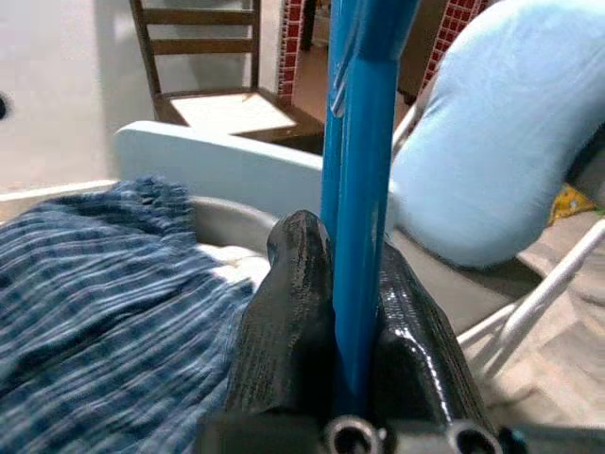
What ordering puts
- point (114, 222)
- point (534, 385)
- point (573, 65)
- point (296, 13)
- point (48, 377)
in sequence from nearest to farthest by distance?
point (48, 377), point (114, 222), point (573, 65), point (534, 385), point (296, 13)

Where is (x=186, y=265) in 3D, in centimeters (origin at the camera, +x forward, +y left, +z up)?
(37.1, 11.1, -4.0)

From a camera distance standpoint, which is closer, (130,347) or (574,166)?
(130,347)

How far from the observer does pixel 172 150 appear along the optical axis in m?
0.44

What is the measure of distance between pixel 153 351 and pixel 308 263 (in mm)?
254

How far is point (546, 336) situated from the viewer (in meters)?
1.09

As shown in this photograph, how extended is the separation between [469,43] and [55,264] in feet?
2.28

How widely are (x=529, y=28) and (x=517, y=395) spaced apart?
818mm

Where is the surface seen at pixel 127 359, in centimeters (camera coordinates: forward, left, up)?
(26.8, 12.2, -9.5)

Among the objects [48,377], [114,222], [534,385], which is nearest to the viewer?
[48,377]

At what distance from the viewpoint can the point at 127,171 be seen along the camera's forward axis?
0.47 metres

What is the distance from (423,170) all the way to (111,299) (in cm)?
56.3

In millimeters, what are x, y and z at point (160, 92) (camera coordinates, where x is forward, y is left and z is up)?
(1155, 427, 394)

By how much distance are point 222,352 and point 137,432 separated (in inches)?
3.18

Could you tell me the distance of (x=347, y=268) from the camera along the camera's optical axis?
0.192ft

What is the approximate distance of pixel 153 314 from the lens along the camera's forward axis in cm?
29.6

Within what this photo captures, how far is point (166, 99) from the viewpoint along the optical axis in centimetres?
106.9

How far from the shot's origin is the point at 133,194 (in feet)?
1.29

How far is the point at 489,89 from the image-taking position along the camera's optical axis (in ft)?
2.04

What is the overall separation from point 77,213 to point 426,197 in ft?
1.78

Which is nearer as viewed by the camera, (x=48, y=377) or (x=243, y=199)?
(x=48, y=377)

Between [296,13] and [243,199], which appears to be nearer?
[243,199]

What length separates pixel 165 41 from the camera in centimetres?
106.8
